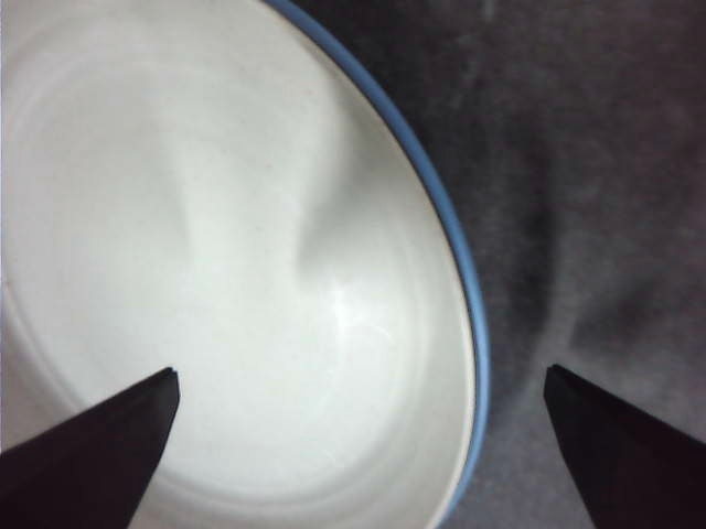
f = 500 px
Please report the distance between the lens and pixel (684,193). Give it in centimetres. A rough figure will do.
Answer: 11
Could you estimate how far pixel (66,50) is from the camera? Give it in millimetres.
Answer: 146
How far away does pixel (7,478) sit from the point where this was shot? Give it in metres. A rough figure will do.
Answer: 0.07
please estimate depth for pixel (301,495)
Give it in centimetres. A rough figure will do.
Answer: 19
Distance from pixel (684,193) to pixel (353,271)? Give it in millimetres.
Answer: 82
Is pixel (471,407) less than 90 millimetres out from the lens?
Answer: No.
